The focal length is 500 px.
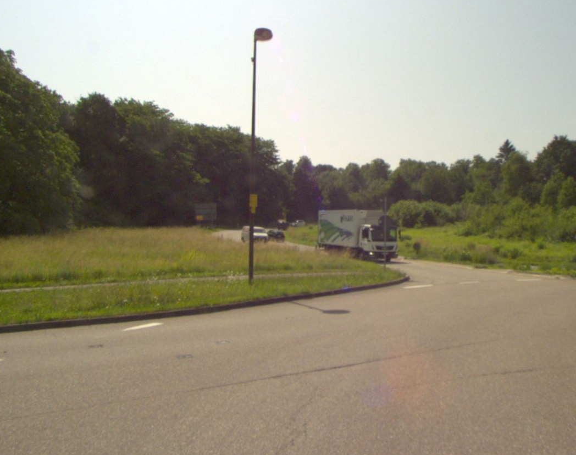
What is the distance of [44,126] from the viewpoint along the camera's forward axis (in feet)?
194

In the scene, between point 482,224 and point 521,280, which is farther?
point 482,224

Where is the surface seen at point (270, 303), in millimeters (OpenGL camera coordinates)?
(-345, -1906, -12595)

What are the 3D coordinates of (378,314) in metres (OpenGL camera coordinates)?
(2.06, -1.92, -10.79)

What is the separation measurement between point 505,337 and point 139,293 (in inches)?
396

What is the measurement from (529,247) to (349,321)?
34418 mm

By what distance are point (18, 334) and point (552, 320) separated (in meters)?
9.72

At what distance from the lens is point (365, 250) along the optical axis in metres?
33.4

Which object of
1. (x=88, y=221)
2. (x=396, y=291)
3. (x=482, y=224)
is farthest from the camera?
(x=88, y=221)

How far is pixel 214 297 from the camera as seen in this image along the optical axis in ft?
42.2

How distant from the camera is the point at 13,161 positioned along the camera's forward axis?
49.1 m

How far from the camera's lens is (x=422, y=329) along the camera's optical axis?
348 inches

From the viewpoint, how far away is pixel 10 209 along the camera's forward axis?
49.4 metres

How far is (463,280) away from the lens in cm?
2003

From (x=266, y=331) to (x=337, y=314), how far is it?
2409mm

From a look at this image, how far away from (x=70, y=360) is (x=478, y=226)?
55.5 metres

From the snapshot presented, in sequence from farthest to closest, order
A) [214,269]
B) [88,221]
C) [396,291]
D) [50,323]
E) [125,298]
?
1. [88,221]
2. [214,269]
3. [396,291]
4. [125,298]
5. [50,323]

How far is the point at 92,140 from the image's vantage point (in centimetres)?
8347

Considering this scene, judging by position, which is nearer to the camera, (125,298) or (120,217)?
(125,298)

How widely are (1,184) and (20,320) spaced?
43755 mm

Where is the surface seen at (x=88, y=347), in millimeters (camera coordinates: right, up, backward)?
(-3155, -1940, -8380)

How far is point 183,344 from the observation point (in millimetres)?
8316

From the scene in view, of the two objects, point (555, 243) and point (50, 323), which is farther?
point (555, 243)
